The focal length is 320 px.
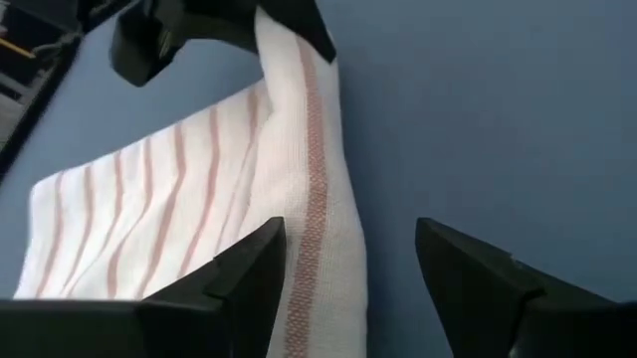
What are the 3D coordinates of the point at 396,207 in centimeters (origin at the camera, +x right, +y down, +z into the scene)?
(3.2, 1.0, 13.6)

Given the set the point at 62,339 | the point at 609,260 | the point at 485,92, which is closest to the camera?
the point at 62,339

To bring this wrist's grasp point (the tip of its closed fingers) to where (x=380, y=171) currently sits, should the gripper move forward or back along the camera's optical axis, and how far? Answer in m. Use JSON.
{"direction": "forward", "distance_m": 0.037}

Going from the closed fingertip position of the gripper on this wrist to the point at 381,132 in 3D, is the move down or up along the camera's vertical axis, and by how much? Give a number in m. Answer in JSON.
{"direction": "up", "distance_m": 0.043}

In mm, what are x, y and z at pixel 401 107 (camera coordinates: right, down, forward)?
(39, -37, 157)

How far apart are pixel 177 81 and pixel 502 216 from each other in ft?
0.91

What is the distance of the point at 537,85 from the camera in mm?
130

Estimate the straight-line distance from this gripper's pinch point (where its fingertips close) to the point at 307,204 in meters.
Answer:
0.02

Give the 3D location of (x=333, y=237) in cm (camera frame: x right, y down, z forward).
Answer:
(0.5, 2.0, 11.7)

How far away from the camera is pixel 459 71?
0.495 ft

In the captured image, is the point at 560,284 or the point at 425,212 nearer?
the point at 560,284

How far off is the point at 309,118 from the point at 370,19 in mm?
103

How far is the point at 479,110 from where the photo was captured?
137 mm

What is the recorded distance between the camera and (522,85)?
13.3 cm

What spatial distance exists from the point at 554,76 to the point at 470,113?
3.4cm

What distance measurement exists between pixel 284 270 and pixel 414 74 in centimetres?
11.8

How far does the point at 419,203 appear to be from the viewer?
0.13 m

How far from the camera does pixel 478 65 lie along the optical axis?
14.8 centimetres

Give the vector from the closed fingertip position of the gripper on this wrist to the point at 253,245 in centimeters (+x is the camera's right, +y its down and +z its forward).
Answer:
(-2.8, -0.3, -2.6)

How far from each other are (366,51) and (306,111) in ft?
0.24

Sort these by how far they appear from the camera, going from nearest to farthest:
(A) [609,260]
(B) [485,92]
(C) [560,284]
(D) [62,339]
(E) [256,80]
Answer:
1. (D) [62,339]
2. (C) [560,284]
3. (A) [609,260]
4. (B) [485,92]
5. (E) [256,80]

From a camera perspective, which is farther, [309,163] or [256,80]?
[256,80]

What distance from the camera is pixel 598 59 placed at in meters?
0.12

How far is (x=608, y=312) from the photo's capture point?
0.04 metres

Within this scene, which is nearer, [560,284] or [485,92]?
[560,284]

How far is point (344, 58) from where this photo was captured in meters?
0.19
